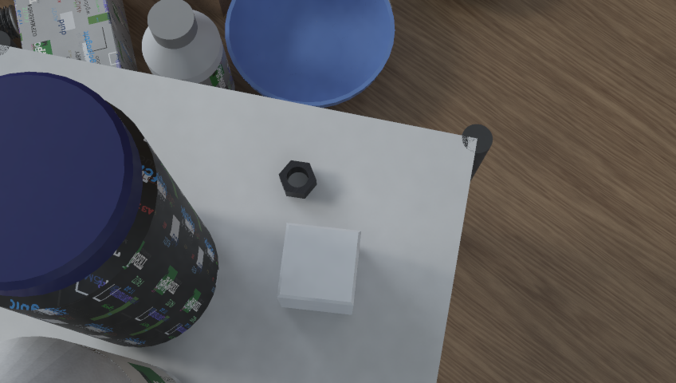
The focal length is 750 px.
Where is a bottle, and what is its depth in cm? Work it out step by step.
Pixel: (185, 45)
Endpoints: (144, 32), (223, 48)
Size in the image = sqrt((223 - 144)**2 + (48 - 32)**2) = 81 px
True size ~ 5.3 cm
Depth = focal length * true size / size in the image = 750 * 5.3 / 81 = 49.1 cm
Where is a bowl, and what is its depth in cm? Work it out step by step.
Pixel: (309, 47)
Endpoints: (229, 53), (389, 53)
Size in the image = 389 - 229 = 160 px
True size ~ 11.8 cm
Depth = focal length * true size / size in the image = 750 * 11.8 / 160 = 55.3 cm
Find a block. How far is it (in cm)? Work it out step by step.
Pixel: (319, 268)
Endpoints: (314, 309), (323, 227)
Size in the image = sqrt((323 - 314)**2 + (309 - 227)**2) = 82 px
True size ~ 3.8 cm
Depth = focal length * true size / size in the image = 750 * 3.8 / 82 = 34.8 cm
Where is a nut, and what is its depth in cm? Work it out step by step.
Pixel: (297, 168)
Endpoints: (290, 160), (305, 197)
Size in the image = sqrt((305 - 290)**2 + (197 - 160)**2) = 40 px
True size ~ 2.0 cm
Depth = focal length * true size / size in the image = 750 * 2.0 / 40 = 37.5 cm
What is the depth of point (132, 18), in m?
0.608
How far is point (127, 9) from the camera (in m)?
0.610
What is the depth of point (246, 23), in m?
0.585
